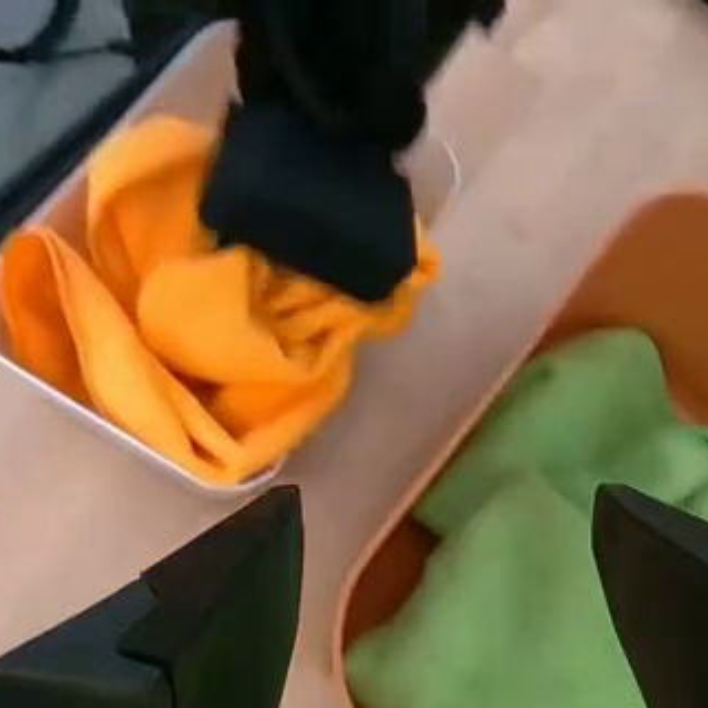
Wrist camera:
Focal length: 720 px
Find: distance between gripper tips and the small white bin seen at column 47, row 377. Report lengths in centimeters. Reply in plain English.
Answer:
Measured at the fingertips, my distance to the small white bin seen at column 47, row 377 is 22.5 cm.
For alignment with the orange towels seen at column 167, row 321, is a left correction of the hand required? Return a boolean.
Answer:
True
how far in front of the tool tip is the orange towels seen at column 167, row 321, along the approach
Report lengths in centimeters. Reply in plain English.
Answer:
The approach depth from the fingertips to the orange towels seen at column 167, row 321 is about 17.0 cm.
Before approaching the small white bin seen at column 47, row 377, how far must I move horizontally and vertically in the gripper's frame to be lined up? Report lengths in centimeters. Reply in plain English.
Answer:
In the gripper's frame, pointing the fingers straight at the small white bin seen at column 47, row 377 calls for a shift of 14.3 cm to the left and 2.9 cm down.
